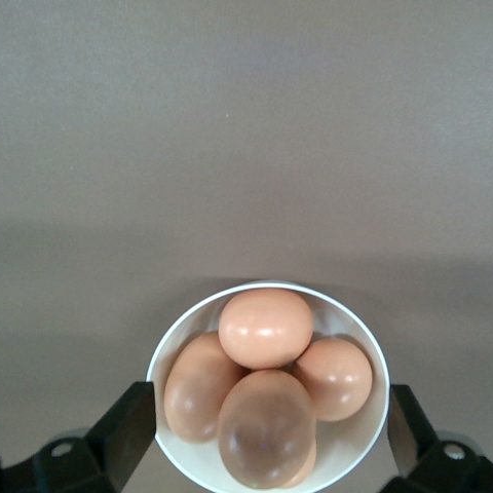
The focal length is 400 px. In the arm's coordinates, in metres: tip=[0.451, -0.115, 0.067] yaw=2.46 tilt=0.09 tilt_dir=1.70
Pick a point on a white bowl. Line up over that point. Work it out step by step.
White bowl: at (345, 441)
Spot straight below the gripper: (275, 380)
Error right in the picture ≈ 0.035 m
Error up in the picture ≈ -0.045 m
Picture right, in the arm's axes = (cos(yaw), sin(yaw)) = (cos(2.46), sin(2.46)) = (-0.777, 0.630)
Picture up, in the arm's axes = (-sin(yaw), cos(yaw)) = (-0.630, -0.777)
Move = error right · picture right + error up · picture up = 0.035 · (-0.777, 0.630) + (-0.045) · (-0.630, -0.777) = (0.001, 0.057) m
New position = tip + move = (0.451, -0.115) + (0.001, 0.057) = (0.452, -0.058) m
Length of the move = √(0.001² + 0.057²) = 0.057 m
Lined up to begin with (within 0.02 m)? 0.057 ≥ 0.02, so no
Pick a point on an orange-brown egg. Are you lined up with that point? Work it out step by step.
Orange-brown egg: at (334, 370)
Spot straight below the gripper: (275, 380)
Error right in the picture ≈ 0.029 m
Error up in the picture ≈ -0.004 m
Picture right, in the arm's axes = (cos(yaw), sin(yaw)) = (cos(2.46), sin(2.46)) = (-0.777, 0.630)
Picture up, in the arm's axes = (-sin(yaw), cos(yaw)) = (-0.630, -0.777)
Move = error right · picture right + error up · picture up = 0.029 · (-0.777, 0.630) + (-0.004) · (-0.630, -0.777) = (-0.020, 0.021) m
New position = tip + move = (0.451, -0.115) + (-0.020, 0.021) = (0.431, -0.094) m
Length of the move = √((-0.020)² + 0.021²) = 0.029 m
Lined up (within 0.02 m)? 0.029 ≥ 0.02, so no
